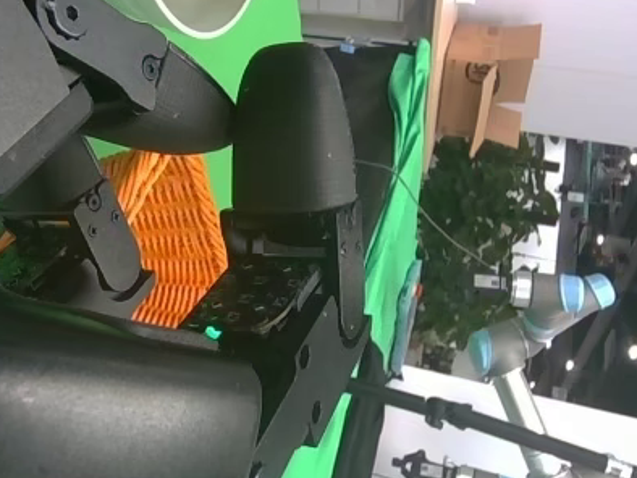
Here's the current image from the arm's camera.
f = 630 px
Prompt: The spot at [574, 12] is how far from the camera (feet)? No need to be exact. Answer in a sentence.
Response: The spot at [574, 12] is at a depth of 8 ft.

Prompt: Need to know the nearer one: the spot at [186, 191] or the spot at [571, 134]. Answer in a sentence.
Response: Between the spot at [186, 191] and the spot at [571, 134], the one closer to the camera is the spot at [186, 191].

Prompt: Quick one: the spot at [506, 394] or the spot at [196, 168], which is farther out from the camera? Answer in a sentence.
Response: Of the two, the spot at [196, 168] and the spot at [506, 394], the farther is the spot at [506, 394].

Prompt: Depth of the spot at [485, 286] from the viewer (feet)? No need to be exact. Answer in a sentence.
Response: The spot at [485, 286] is at a depth of 4 ft.

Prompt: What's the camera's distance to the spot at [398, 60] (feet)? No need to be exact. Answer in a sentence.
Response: The spot at [398, 60] appears at a camera distance of 4 ft.

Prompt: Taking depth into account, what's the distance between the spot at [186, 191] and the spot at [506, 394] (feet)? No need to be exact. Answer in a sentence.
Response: The vector from the spot at [186, 191] to the spot at [506, 394] has a length of 5 ft.

